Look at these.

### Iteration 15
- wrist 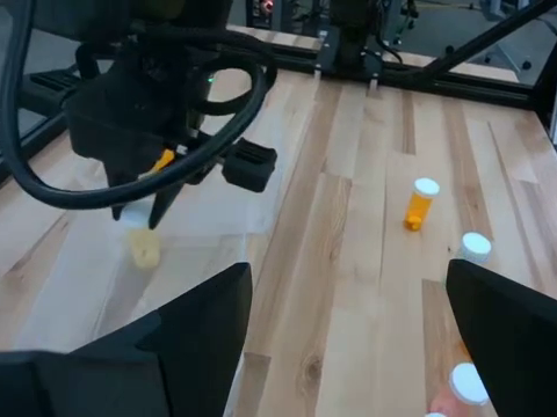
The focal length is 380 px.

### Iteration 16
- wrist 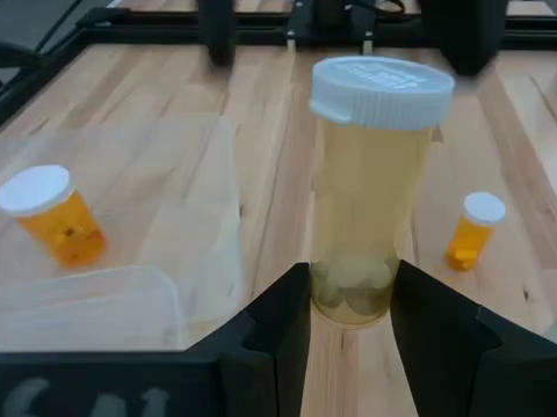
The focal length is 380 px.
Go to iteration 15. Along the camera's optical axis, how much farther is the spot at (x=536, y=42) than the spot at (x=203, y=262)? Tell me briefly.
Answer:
The spot at (x=536, y=42) is farther by 108.0 inches.
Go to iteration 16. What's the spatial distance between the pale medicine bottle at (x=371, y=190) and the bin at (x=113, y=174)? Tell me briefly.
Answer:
Straight line: 14.1 inches.
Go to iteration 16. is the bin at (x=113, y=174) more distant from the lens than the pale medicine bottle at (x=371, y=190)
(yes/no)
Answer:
Yes
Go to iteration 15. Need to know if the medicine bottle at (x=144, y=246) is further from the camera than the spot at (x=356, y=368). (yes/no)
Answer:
Yes
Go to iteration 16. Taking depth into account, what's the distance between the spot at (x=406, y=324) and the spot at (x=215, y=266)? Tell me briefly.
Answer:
approx 9.0 inches
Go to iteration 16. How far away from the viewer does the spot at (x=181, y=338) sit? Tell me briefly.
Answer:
Around 10.2 inches.
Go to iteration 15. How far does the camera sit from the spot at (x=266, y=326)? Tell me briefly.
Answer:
Roughly 13.6 inches from the viewpoint.
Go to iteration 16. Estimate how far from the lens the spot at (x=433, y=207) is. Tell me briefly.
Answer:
12.7 inches from the camera.
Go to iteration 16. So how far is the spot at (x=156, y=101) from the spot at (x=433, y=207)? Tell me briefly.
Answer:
Estimated: 13.6 inches.
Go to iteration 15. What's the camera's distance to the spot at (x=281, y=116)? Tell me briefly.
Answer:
It's roughly 24.0 inches from the lens.
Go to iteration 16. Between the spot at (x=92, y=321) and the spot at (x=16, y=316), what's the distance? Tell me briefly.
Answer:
The distance is about 1.5 inches.
